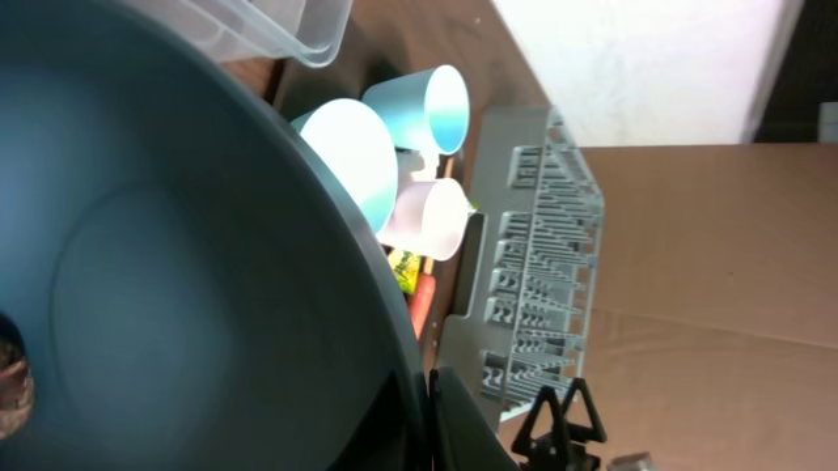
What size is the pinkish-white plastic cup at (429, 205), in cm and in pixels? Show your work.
True size: about 6.9 cm
Edge pixels: (415, 253), (437, 179)
Size in pixels = sqrt((437 - 415)^2 + (253 - 179)^2) = 77 px
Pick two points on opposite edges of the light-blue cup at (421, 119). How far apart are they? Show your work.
True size: about 6.7 cm
Edge pixels: (409, 74), (429, 148)
Size in pixels = sqrt((429 - 409)^2 + (148 - 74)^2) = 77 px
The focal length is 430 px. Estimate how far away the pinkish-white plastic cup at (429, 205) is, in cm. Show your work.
Distance = focal length * true size / size in pixels = 430 * 6.9 / 77 = 38.5 cm
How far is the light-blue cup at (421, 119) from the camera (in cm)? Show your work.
Distance = focal length * true size / size in pixels = 430 * 6.7 / 77 = 37.4 cm
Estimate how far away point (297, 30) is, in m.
0.252
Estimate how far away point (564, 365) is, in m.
0.941
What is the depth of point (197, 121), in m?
0.101
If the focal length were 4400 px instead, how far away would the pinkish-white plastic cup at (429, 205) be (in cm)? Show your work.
Distance = focal length * true size / size in pixels = 4400 * 6.9 / 77 = 394.3 cm
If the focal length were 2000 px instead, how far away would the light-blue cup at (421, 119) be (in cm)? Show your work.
Distance = focal length * true size / size in pixels = 2000 * 6.7 / 77 = 174.0 cm
